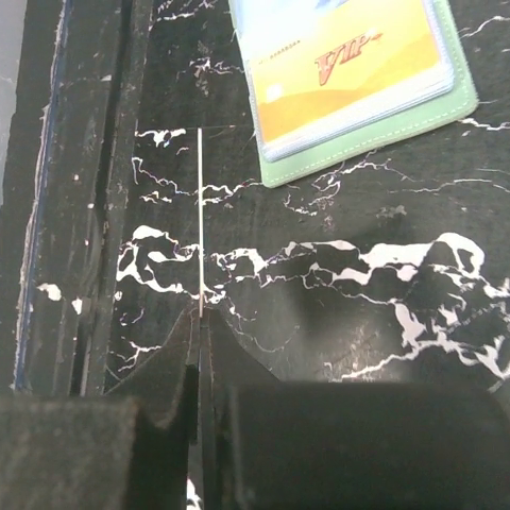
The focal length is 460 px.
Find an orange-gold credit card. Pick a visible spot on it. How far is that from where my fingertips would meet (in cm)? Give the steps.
Where the fingertips would meet: pixel (183, 314), depth ≈ 14.9 cm
Orange-gold credit card: pixel (361, 64), depth ≈ 21.1 cm
Forward = object depth - fingertip depth = 21.1 - 14.9 = 6.2 cm
Right of the fingertips ≈ 7.9 cm
Down from the fingertips ≈ -10.8 cm
Straight-line distance = sqrt(forward^2 + right^2 + down^2) = sqrt(6.2^2 + 7.9^2 + (-10.8)^2) = 14.7 cm
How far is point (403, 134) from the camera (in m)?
0.206
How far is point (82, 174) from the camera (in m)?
0.351
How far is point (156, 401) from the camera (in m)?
0.076
